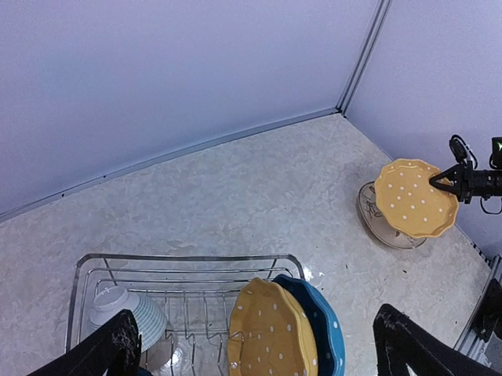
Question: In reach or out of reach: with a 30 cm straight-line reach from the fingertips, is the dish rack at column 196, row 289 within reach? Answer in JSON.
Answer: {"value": false}

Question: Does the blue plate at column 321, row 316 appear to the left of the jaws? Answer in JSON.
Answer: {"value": false}

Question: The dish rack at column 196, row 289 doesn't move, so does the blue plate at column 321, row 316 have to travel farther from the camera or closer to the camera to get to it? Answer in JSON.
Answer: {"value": "farther"}

